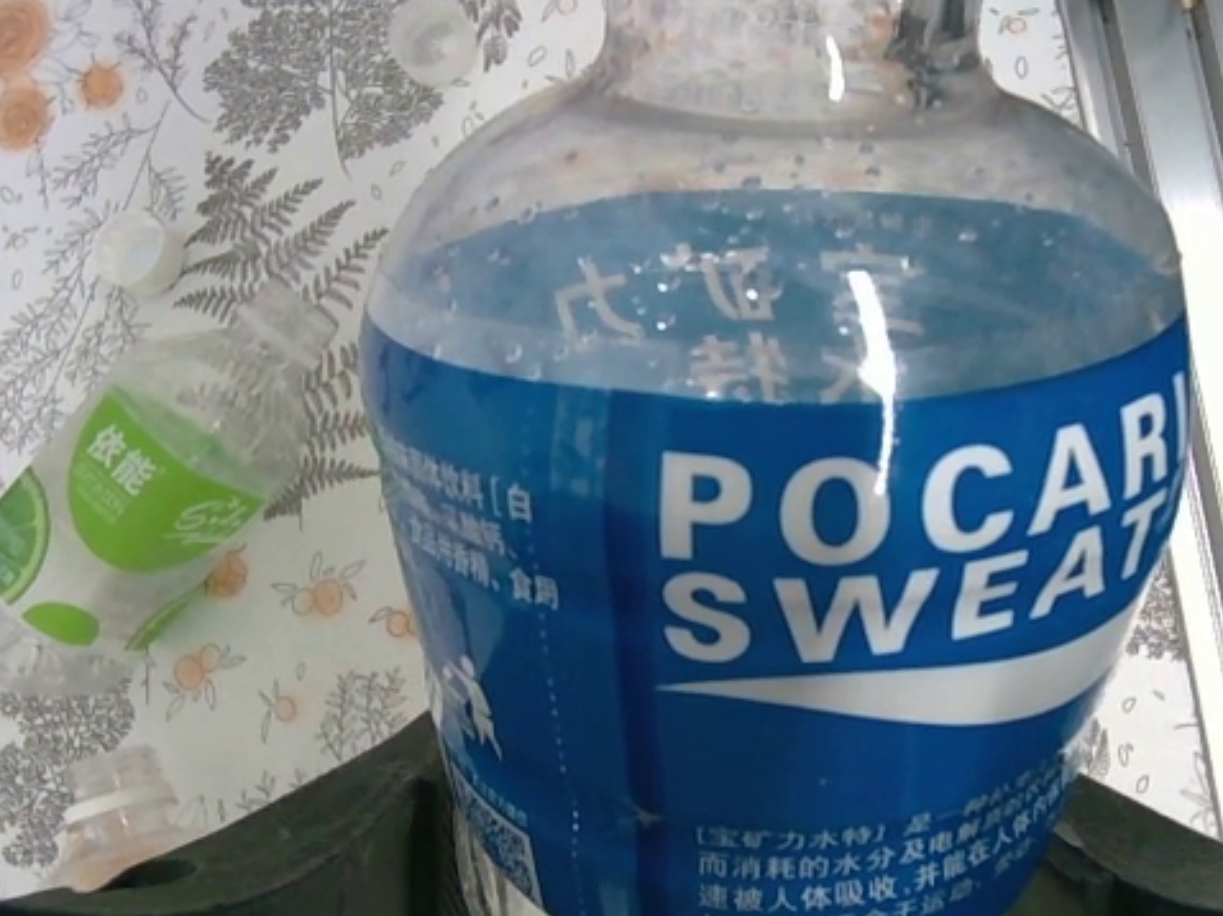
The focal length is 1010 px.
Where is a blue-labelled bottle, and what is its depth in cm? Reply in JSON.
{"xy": [779, 374], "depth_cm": 5.3}
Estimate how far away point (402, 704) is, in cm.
35.4
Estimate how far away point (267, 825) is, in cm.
8.9
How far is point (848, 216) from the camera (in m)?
0.057
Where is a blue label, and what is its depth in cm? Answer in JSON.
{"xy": [773, 656], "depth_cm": 5.8}
